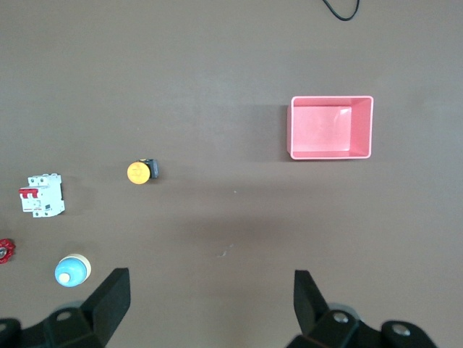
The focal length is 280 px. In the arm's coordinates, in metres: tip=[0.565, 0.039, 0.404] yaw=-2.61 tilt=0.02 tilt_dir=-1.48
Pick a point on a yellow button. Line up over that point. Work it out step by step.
Yellow button: pixel (139, 173)
Where the gripper would land: (224, 184)
Gap right in the image ≈ -0.147 m
Gap up in the image ≈ 0.032 m
Image right, in the arm's axes = (cos(yaw), sin(yaw)) = (cos(-2.61), sin(-2.61)) = (-0.862, -0.507)
Image up, in the arm's axes = (-sin(yaw), cos(yaw)) = (0.507, -0.862)
Move = gap right · image right + gap up · image up = -0.147 · (-0.862, -0.507) + 0.032 · (0.507, -0.862) = (0.143, 0.047) m
New position = tip + move = (0.565, 0.039) + (0.143, 0.047) = (0.708, 0.086) m
Distance to move = √(0.143² + 0.047²) = 0.151 m
Already lined up (within 0.02 m)? 0.151 ≥ 0.02, so no
